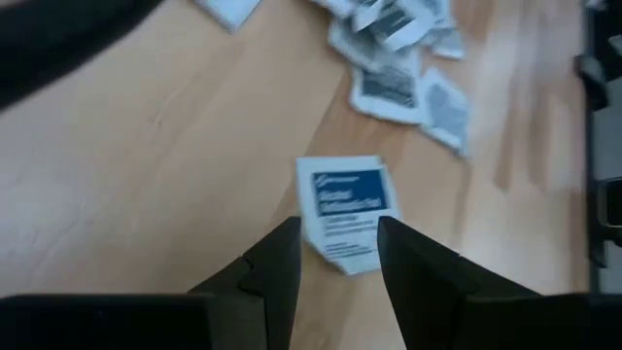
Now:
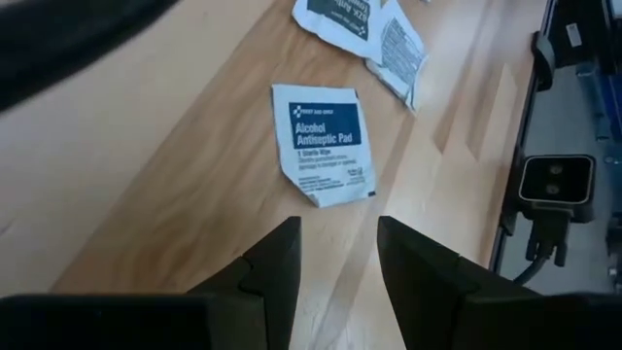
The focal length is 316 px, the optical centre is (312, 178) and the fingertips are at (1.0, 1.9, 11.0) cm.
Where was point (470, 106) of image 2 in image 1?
[525, 143]
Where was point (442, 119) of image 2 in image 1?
[499, 160]
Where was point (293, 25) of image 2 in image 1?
[352, 111]
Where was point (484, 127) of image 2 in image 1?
[545, 160]
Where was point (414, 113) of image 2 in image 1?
[470, 161]
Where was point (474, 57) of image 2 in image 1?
[518, 95]
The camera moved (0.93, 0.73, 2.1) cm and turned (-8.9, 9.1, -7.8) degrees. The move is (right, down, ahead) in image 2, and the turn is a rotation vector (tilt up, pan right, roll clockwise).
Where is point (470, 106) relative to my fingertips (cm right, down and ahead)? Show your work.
Match in image 1: (525, 143)
Lens distortion: small
Corrected for the turn = (525, 143) rotated by (8.9, -9.1, 7.8) degrees = (468, 122)
Shift in y = 122 - 106 = 16 px
Pixels from centre = 122 - 178 = -56 px
Depth = (focal length * move down - pixels from centre * move ahead) / shift = (316 * 0.73 - (-56) * 2.1) / 16 = (230.68 - (-117.6)) / 16 = 348.28 / 16 = 21.8 cm
Right of the camera = (x - centre x) * depth / focal length = (470 - 312) * 21.8 / 316 = 10.9 cm
Down from the camera = (y - centre y) * depth / focal length = (106 - 178) * 21.8 / 316 = -5.0 cm
From the fingertips = (right, down, depth) - fingertips = (10.9, -5.0, 21.8) - (1.0, 1.9, 11.0) = (9.9, -6.9, 10.8) cm
Would closing now pinch that exact spot? no
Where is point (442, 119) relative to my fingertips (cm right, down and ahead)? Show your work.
Match in image 1: (499, 160)
Lens distortion: small, but the shift is too small to rely on once the turn is undone
Estimated depth ≈ 19.9 cm
Right of the camera = (x - centre x) * depth / focal length = (442 - 312) * 19.9 / 316 = 8.2 cm
Down from the camera = (y - centre y) * depth / focal length = (119 - 178) * 19.9 / 316 = -3.7 cm
From the fingertips = (right, down, depth) - fingertips = (8.2, -3.7, 19.9) - (1.0, 1.9, 11.0) = (7.2, -5.6, 8.9) cm
Would closing now pinch that exact spot? no
